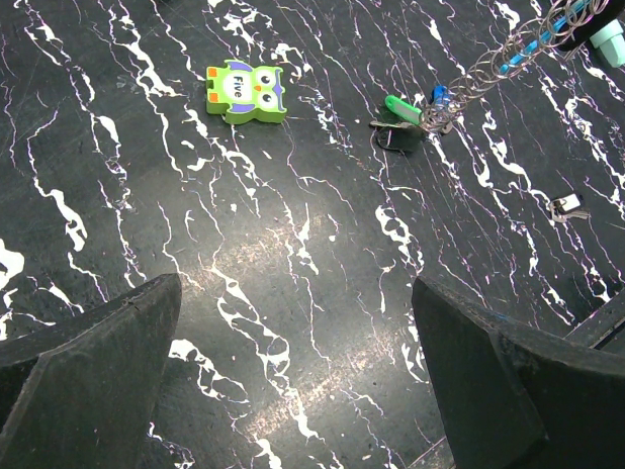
Of pixel (384, 397) and pixel (163, 355), the one nearer the lens is pixel (163, 355).
In camera coordinates, pixel (505, 413) has a depth of 8.4 centimeters.
From the viewpoint of this photo, pixel (446, 28) is 46.8 centimeters away.
The distance from the camera to pixel (340, 376) is 32.6 centimeters.
Looking through the camera, pixel (281, 384) is about 31.1 centimeters away.
